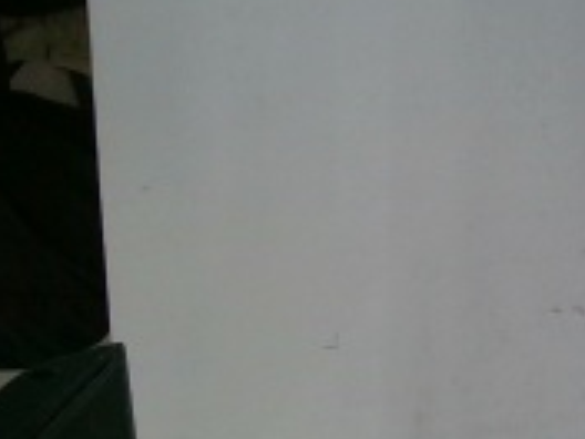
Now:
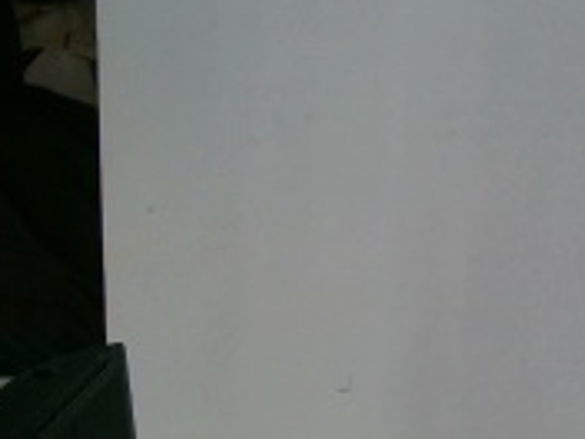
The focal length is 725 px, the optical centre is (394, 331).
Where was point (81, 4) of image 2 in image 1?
[61, 17]
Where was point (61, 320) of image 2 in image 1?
[59, 311]
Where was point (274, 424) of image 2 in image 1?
[267, 383]
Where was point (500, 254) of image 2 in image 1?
[467, 217]
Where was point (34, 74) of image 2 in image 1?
[19, 83]
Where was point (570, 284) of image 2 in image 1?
[532, 241]
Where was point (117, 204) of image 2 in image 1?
[114, 186]
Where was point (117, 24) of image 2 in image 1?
[107, 21]
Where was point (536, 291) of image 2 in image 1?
[502, 249]
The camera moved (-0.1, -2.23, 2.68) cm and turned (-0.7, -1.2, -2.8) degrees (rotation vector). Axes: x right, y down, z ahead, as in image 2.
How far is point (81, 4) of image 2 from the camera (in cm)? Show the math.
Match in image 1: (61, 17)
Lens distortion: small
With the camera's turn undone = (61, 17) rotated by (0.7, 1.2, 2.8) degrees = (93, -6)
Parallax in x = 93 - 81 = 12 px
Pixels from centre = 93 - 394 = -301 px
Depth = (focal length * move right - pixels from centre * move ahead) / parallax = (725 * (-0.1) - (-301) * 2.68) / 12 = (-72.5 - (-806.68)) / 12 = 734.18 / 12 = 61.2 cm
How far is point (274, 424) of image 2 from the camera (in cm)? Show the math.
Match in image 1: (267, 383)
Lens distortion: small
With the camera's turn undone = (267, 383) rotated by (0.7, 1.2, 2.8) degrees = (281, 368)
Parallax in y = 368 - 424 = -56 px
Pixels from centre = 368 - 331 = 37 px
Depth = (focal length * move down - pixels from centre * move ahead) / parallax = (725 * (-2.23) - 37 * 2.68) / (-56) = (-1616.75 - 99.16) / (-56) = -1715.91 / (-56) = 30.6 cm
